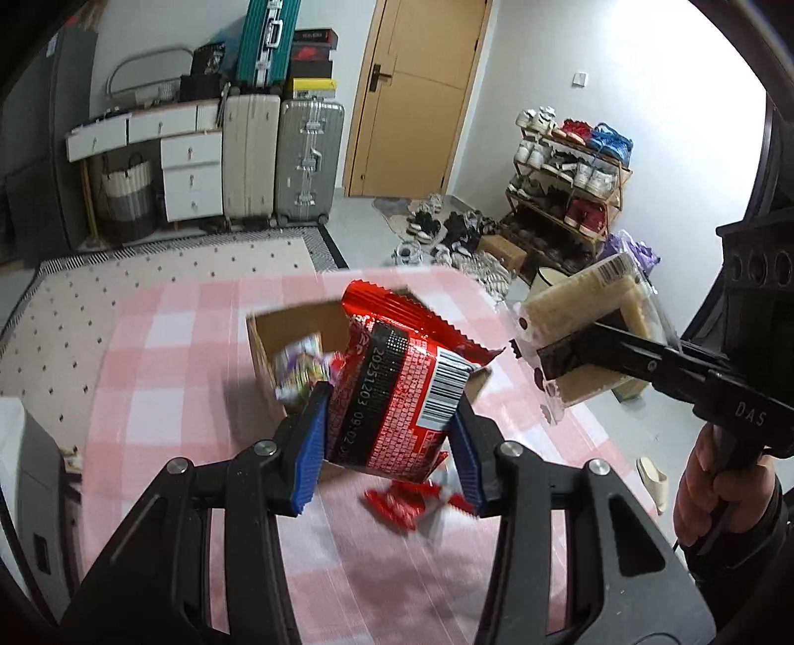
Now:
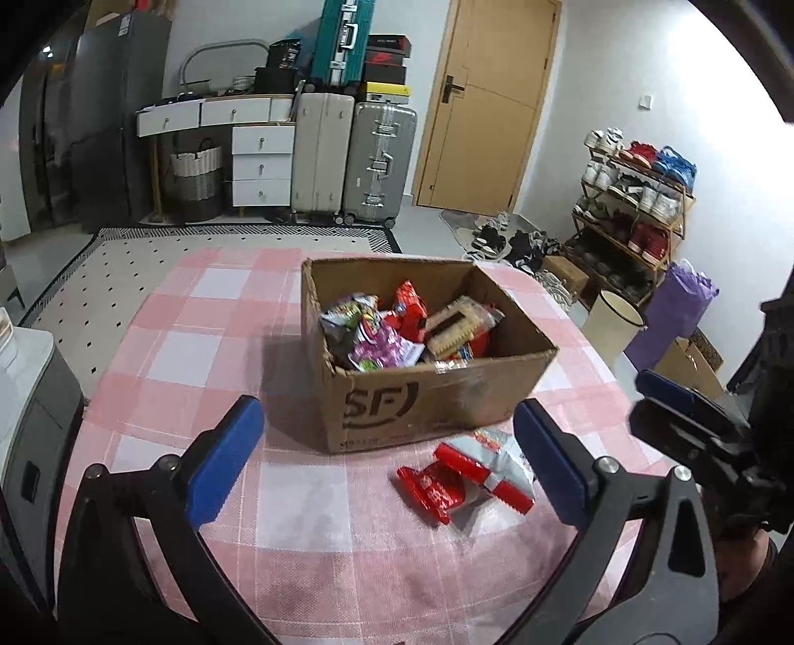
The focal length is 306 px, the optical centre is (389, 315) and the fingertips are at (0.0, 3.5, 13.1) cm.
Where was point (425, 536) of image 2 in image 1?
[398, 544]
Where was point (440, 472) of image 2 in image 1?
[401, 490]
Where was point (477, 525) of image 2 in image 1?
[440, 528]
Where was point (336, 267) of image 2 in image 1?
[278, 315]
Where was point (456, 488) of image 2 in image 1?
[417, 501]
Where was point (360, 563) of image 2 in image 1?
[348, 574]
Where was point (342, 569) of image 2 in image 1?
[335, 581]
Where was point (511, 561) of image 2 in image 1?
[474, 556]
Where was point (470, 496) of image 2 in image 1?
[429, 506]
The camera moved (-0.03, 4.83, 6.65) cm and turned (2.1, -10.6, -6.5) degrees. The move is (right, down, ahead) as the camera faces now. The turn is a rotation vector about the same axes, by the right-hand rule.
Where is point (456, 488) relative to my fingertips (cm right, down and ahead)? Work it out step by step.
In image 1: (417, 501)
Lens distortion: too large to triangulate
Depth ≈ 26.1 cm
Right of the camera ≈ 6.6 cm
Down from the camera ≈ 17.1 cm
Offset = (right, down, depth) − fingertips = (6.6, 17.1, 26.1) − (0.0, 3.5, 13.1) = (6.6, 13.6, 13.0) cm
Between the fingers? no
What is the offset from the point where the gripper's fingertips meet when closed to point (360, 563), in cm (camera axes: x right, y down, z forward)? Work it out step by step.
In image 1: (348, 574)
Lens distortion: too large to triangulate
Depth ≈ 20.1 cm
Right of the camera ≈ -2.6 cm
Down from the camera ≈ 21.7 cm
Offset = (right, down, depth) − fingertips = (-2.6, 21.7, 20.1) − (0.0, 3.5, 13.1) = (-2.6, 18.2, 7.0) cm
Between the fingers? no
